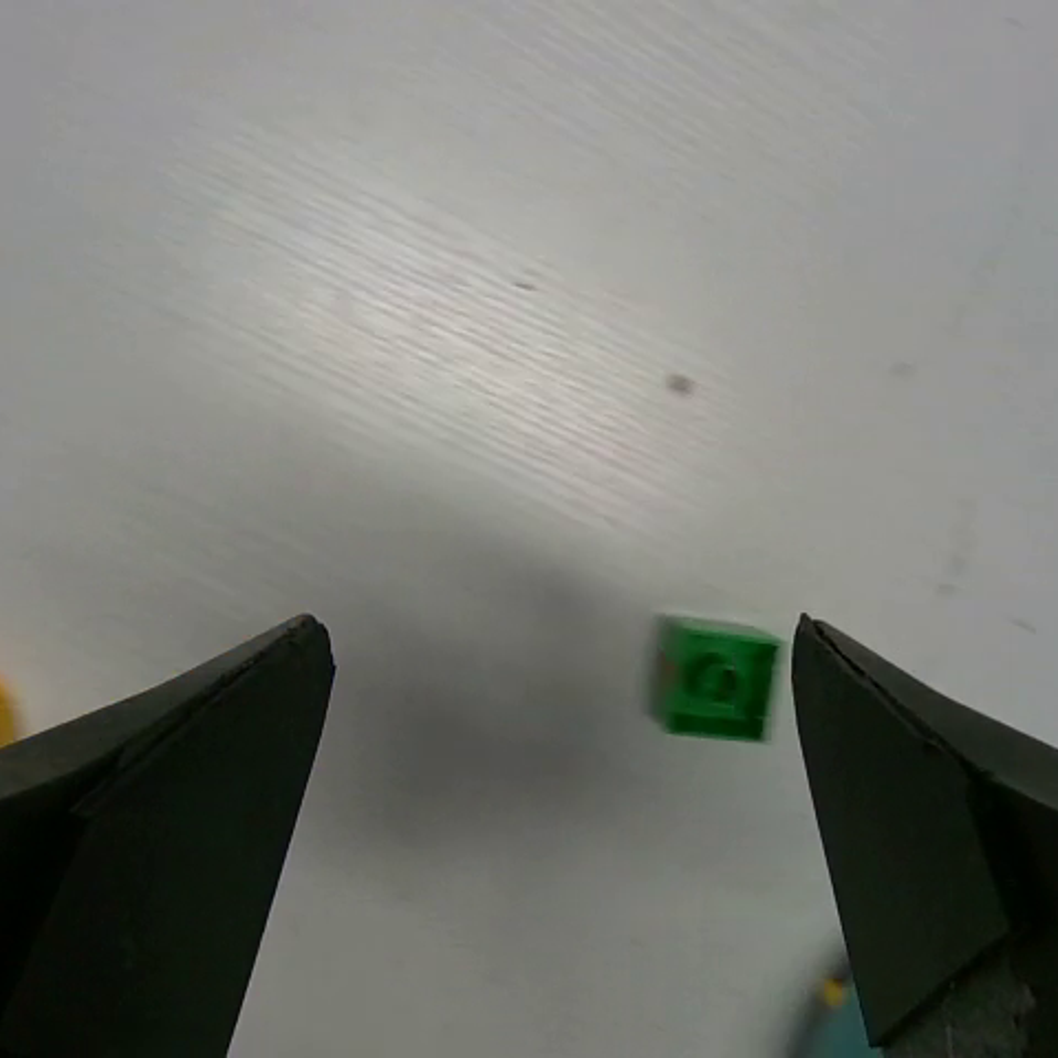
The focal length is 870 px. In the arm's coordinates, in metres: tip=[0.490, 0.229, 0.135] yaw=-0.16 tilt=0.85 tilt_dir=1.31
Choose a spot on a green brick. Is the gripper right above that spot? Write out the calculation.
Green brick: at (715, 671)
Going straight down, the gripper lands at: (531, 578)
Error right in the picture ≈ 0.054 m
Error up in the picture ≈ -0.026 m
Picture right, in the arm's axes = (cos(yaw), sin(yaw)) = (cos(-0.16), sin(-0.16)) = (0.987, -0.159)
Picture up, in the arm's axes = (-sin(yaw), cos(yaw)) = (0.159, 0.987)
Move = error right * picture right + error up * picture up = 0.054 * (0.987, -0.159) + (-0.026) * (0.159, 0.987) = (0.049, -0.034) m
Target = tip + move = (0.490, 0.229) + (0.049, -0.034) = (0.539, 0.195) m
Distance to move = sqrt(0.049^2 + (-0.034)^2) = 0.060 m
Lined up (within 0.02 m)? 0.060 >= 0.02, so no
